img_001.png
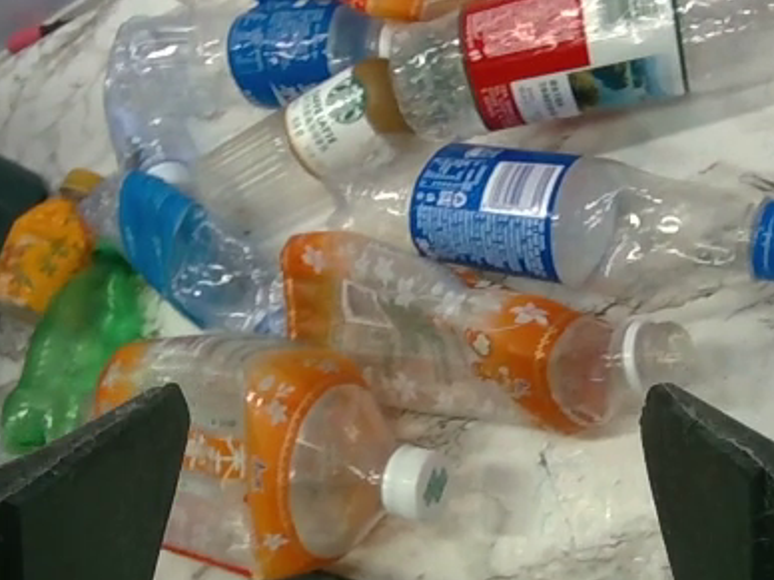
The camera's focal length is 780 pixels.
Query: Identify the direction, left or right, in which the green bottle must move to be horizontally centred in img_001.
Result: Right
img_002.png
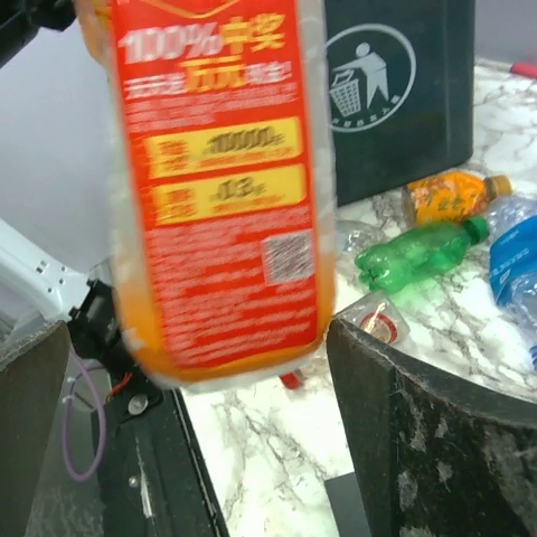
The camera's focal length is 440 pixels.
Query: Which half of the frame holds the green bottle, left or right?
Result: Right
